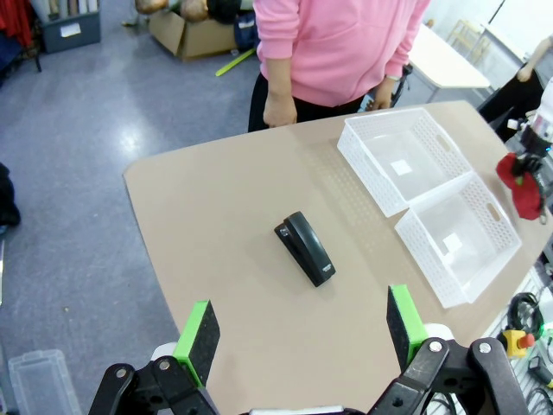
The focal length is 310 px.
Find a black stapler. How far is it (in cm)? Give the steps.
Pixel: (296, 233)
Opposite edges: (285, 218), (329, 278)
Size in the image = sqrt((329 - 285)**2 + (278 - 218)**2) = 74 px
Actual size ~ 11.2 cm
Distance from the camera = focal length * actual size / size in the image = 310 * 11.2 / 74 = 46.9 cm
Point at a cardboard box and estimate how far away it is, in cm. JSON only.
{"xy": [187, 39], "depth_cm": 189.4}
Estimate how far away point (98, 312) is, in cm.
112.8
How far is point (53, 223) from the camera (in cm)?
126.0
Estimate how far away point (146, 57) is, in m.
2.044
